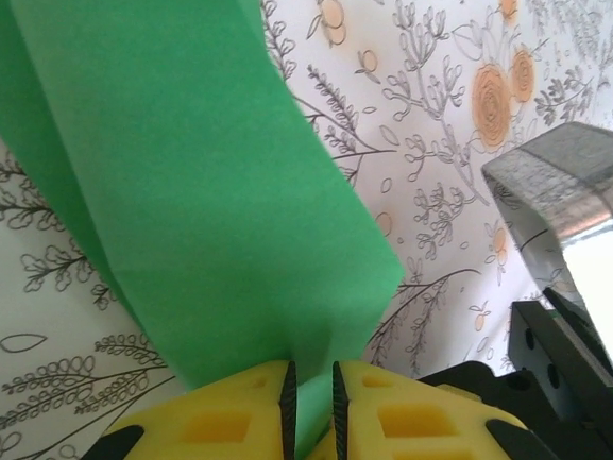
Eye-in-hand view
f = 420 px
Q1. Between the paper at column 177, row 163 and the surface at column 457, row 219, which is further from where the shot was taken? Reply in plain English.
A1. The surface at column 457, row 219 is further.

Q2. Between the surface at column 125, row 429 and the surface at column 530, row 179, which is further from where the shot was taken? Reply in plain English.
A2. The surface at column 530, row 179 is further.

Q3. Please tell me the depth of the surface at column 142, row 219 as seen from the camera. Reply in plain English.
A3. About 3 in.

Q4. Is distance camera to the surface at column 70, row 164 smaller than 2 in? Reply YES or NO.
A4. NO.

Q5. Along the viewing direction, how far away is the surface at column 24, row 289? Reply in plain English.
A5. About 3 in.

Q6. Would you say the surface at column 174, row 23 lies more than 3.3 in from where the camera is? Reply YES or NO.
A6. NO.

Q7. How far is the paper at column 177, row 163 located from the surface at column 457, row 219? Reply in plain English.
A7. The distance is about 5 in.

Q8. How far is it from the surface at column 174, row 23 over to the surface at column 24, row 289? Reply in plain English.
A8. About 2 in, straight-line.

